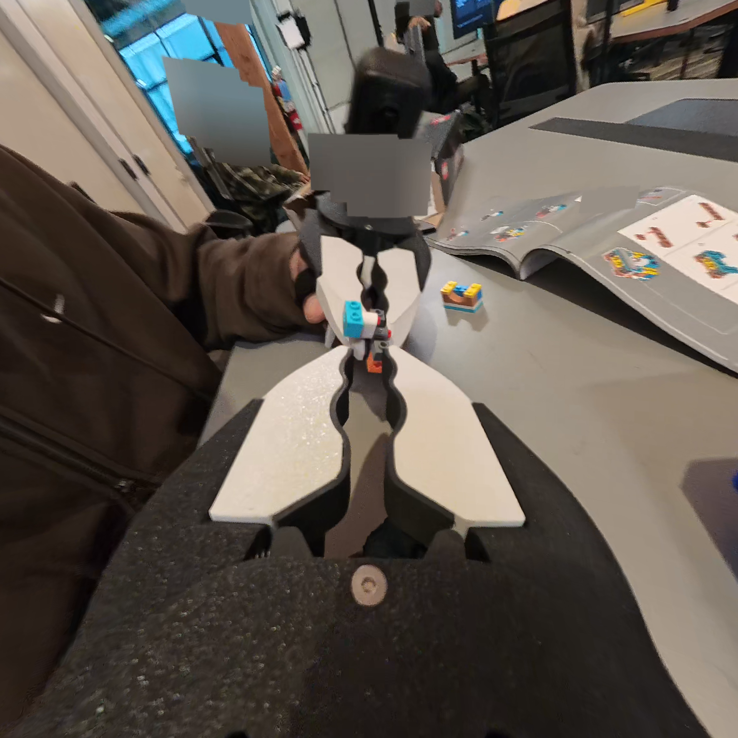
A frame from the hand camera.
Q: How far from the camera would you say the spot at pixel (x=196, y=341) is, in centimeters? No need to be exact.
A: 39
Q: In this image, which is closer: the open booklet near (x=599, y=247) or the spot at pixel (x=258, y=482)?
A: spot at pixel (x=258, y=482)
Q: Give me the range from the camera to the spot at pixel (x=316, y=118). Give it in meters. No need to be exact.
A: 4.95
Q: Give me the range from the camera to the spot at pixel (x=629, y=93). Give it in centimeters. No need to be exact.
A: 55
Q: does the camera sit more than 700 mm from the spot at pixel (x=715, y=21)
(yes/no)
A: Yes.
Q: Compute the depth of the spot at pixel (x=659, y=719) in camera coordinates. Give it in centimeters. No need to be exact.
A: 4
